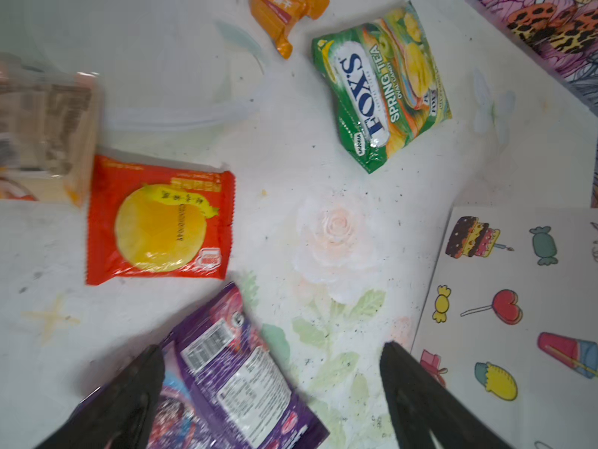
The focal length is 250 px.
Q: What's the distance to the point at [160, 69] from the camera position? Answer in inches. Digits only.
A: 7.3
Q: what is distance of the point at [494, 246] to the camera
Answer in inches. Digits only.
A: 11.0
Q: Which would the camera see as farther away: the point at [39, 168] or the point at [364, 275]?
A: point at [364, 275]
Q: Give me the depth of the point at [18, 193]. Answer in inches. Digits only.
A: 5.4
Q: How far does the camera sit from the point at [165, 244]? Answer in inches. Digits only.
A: 7.0
